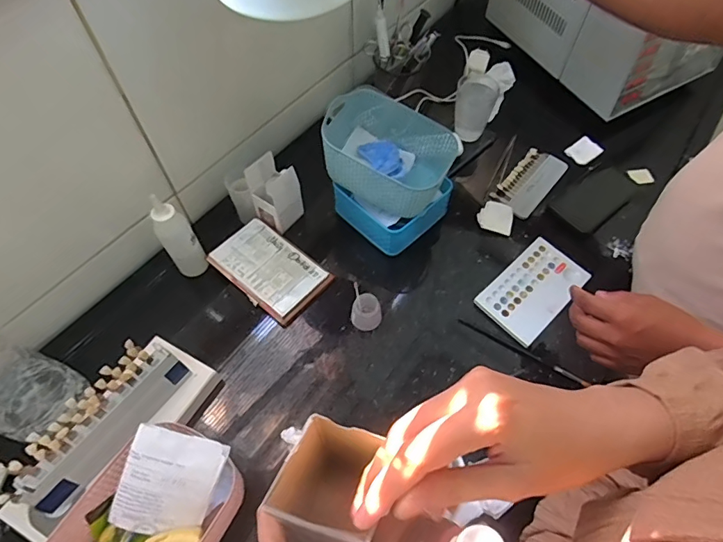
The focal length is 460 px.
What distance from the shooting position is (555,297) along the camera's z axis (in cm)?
62.2

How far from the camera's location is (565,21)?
0.860 meters

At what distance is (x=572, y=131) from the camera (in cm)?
96.5

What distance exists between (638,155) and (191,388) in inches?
43.16

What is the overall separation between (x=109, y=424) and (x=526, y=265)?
0.548m

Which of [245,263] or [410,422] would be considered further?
[245,263]

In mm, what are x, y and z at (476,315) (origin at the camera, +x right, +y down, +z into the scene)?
(160, 61, 624)

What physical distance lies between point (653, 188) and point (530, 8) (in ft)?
1.448

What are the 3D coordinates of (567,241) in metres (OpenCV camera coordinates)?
(0.322, -0.046, 0.693)

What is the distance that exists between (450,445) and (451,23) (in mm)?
1205

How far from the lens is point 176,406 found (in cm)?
54.3

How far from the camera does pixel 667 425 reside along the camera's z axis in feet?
0.817

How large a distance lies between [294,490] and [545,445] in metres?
0.134

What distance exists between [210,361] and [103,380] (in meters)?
0.138

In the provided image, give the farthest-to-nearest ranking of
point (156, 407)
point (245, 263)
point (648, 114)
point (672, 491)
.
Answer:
point (648, 114), point (245, 263), point (156, 407), point (672, 491)

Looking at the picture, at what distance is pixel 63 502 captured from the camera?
19.10 inches

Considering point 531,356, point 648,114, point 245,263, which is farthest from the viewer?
point 648,114

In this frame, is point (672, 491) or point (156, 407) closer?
point (672, 491)

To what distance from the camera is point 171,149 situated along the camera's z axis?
697 millimetres

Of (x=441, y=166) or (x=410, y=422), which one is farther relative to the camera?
(x=441, y=166)

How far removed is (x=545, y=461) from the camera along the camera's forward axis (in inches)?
9.02

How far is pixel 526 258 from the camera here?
66.1cm

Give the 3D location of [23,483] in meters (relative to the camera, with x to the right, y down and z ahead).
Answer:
(-0.310, 0.196, 0.458)
